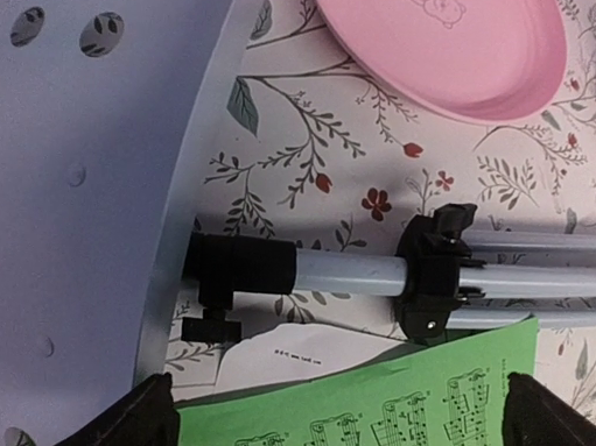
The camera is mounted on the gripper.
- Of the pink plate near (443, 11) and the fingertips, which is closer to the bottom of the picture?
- the fingertips
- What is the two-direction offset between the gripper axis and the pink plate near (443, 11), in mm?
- 70 millimetres right, 99 millimetres up
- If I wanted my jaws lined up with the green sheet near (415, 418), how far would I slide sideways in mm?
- 43 millimetres right
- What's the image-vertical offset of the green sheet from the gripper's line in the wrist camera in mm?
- 109 millimetres down
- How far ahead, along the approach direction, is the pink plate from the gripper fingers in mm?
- 213 millimetres
